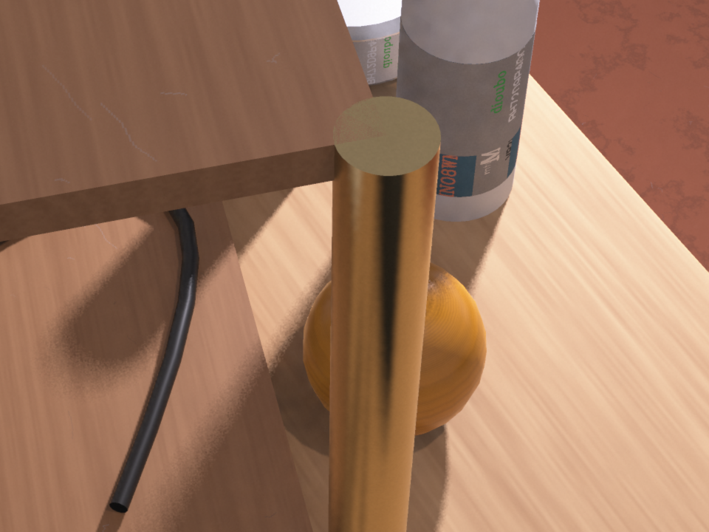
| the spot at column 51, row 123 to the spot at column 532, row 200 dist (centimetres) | 37 |
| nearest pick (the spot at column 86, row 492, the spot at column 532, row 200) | spot at column 86, row 492 |
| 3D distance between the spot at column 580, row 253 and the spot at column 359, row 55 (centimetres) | 12 |
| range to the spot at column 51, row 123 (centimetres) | 31 |
